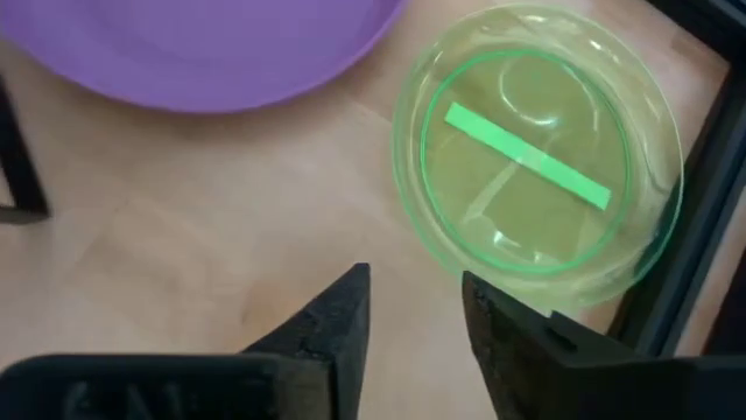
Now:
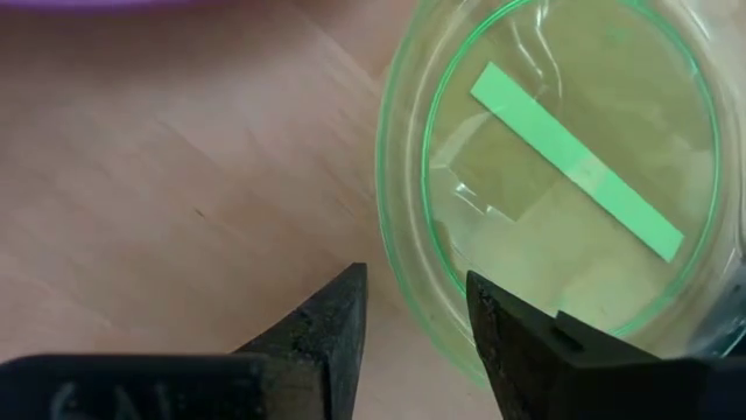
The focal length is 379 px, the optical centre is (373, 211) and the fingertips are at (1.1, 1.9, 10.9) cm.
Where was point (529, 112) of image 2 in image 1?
[485, 127]
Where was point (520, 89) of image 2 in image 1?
[475, 114]
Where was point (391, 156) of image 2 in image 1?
[401, 163]
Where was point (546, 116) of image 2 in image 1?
[496, 125]
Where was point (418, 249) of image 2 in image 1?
[427, 213]
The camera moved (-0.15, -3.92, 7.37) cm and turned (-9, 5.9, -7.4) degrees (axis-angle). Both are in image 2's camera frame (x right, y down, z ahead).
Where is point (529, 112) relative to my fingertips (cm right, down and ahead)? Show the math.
Match in image 1: (485, 127)
Lens distortion: small
With the camera's turn undone = (485, 127) rotated by (9, -5.9, 7.4) degrees = (462, 78)
Parallax in x = 462 − 529 = -67 px
Pixels from centre = 462 − 373 = 89 px
Depth = (focal length × move right − pixels from centre × move ahead) / parallax = (379 × (-0.15) − 89 × 7.37) / (-67) = (-56.85 − 655.93) / (-67) = -712.78 / (-67) = 10.6 cm
Right of the camera = (x − centre x) × depth / focal length = (529 − 373) × 10.6 / 379 = 4.4 cm
Down from the camera = (y − centre y) × depth / focal length = (112 − 211) × 10.6 / 379 = -2.8 cm
From the fingertips = (right, down, depth) − fingertips = (4.4, -2.8, 10.6) − (1.1, 1.9, 10.9) = (3.3, -4.7, -0.3) cm
Would the fingertips close on that exact spot? no
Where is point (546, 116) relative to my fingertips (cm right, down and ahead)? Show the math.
Match in image 1: (496, 125)
Lens distortion: small
With the camera's turn undone = (496, 125) rotated by (9, -5.9, 7.4) degrees = (473, 78)
Parallax in x = 473 − 546 = -73 px
Pixels from centre = 473 − 373 = 100 px
Depth = (focal length × move right − pixels from centre × move ahead) / parallax = (379 × (-0.15) − 100 × 7.37) / (-73) = (-56.85 − 737) / (-73) = -793.85 / (-73) = 10.9 cm
Right of the camera = (x − centre x) × depth / focal length = (546 − 373) × 10.9 / 379 = 5.0 cm
Down from the camera = (y − centre y) × depth / focal length = (116 − 211) × 10.9 / 379 = -2.7 cm
From the fingertips = (right, down, depth) − fingertips = (5.0, -2.7, 10.9) − (1.1, 1.9, 10.9) = (3.9, -4.6, 0.0) cm
Would the fingertips close on that exact spot? no
